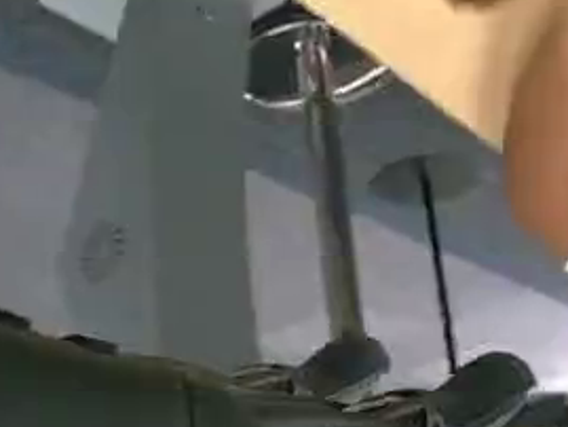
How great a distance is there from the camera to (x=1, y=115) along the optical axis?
6.821 feet

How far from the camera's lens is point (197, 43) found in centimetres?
150.6

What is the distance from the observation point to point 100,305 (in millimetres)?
1361

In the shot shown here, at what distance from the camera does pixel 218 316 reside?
132.5 centimetres

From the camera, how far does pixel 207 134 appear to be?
144.9 cm

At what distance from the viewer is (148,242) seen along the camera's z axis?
130.7 centimetres

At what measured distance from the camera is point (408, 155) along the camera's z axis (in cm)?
232.9
